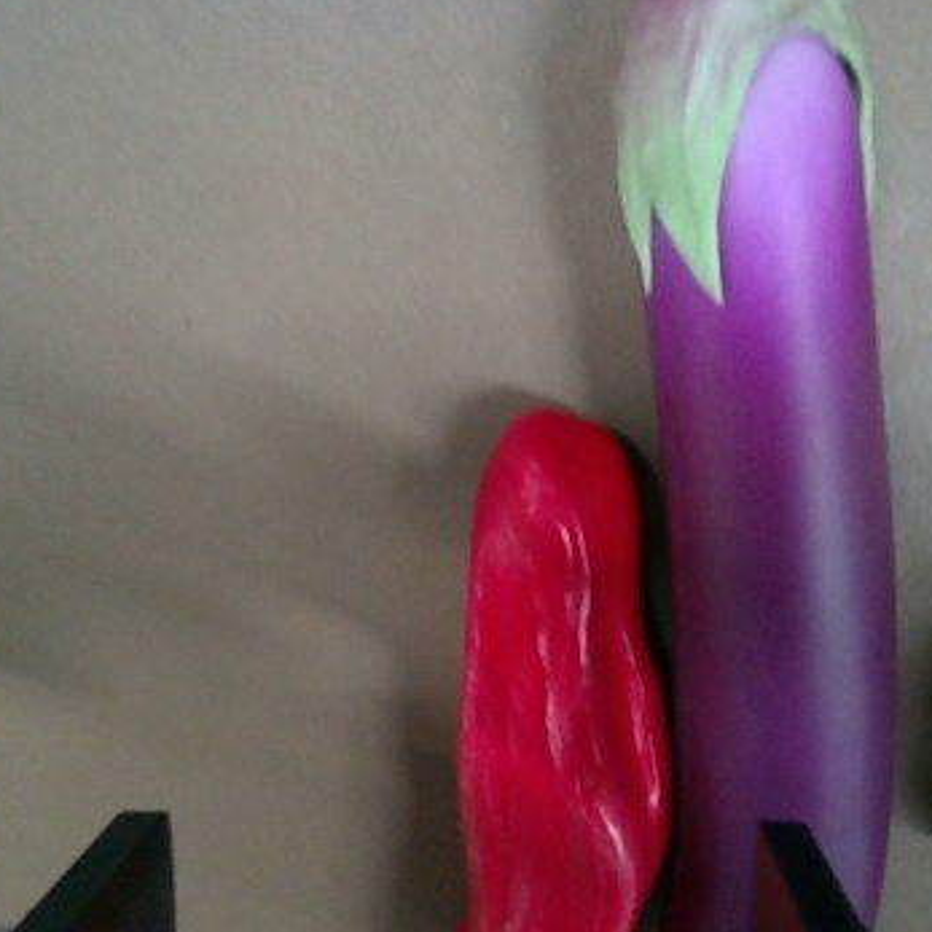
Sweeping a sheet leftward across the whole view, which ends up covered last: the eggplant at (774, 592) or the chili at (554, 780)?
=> the chili
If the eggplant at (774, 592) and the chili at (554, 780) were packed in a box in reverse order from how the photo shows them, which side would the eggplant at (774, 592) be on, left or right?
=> left
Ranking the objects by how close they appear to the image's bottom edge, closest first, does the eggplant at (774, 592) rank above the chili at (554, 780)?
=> no
